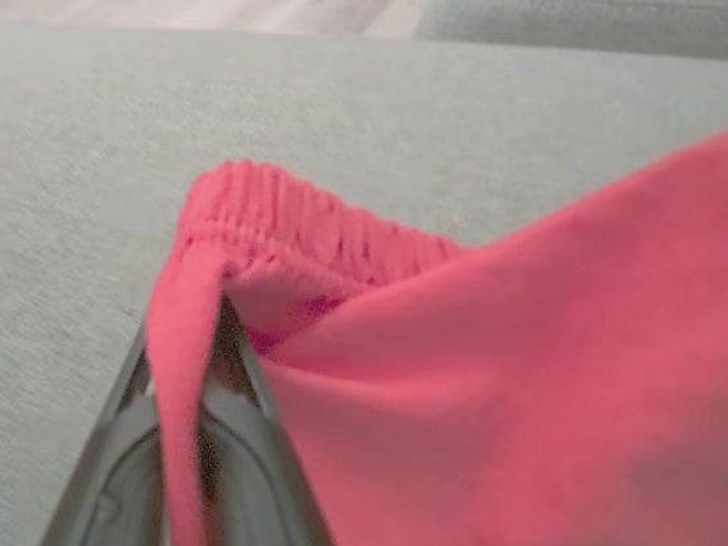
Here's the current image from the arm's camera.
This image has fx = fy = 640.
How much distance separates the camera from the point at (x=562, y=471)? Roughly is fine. Approximately 136 millimetres
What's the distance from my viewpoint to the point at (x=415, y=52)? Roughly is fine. Approximately 304 millimetres
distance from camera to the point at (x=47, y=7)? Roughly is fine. Approximately 1436 millimetres
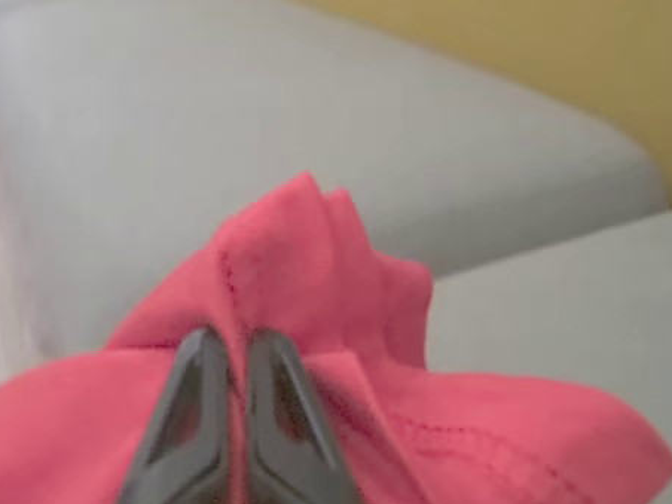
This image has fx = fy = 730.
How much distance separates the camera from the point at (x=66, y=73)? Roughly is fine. Approximately 922 millimetres
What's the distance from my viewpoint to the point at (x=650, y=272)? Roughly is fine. Approximately 480 millimetres
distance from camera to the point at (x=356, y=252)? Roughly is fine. Approximately 122 millimetres
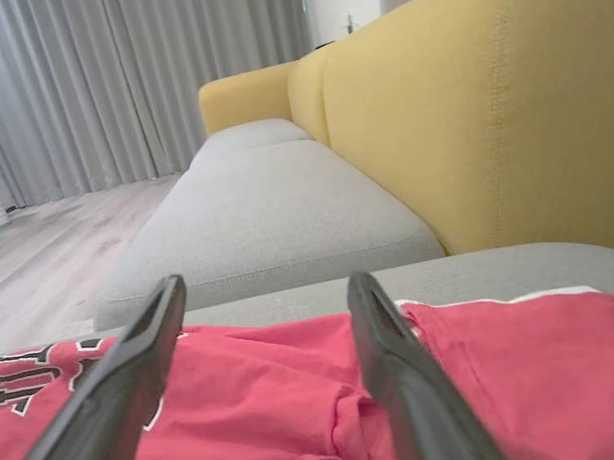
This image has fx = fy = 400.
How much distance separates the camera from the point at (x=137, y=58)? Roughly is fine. Approximately 3265 millimetres
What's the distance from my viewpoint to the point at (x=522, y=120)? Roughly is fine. Approximately 516 millimetres
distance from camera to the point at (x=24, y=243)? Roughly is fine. Approximately 2264 millimetres
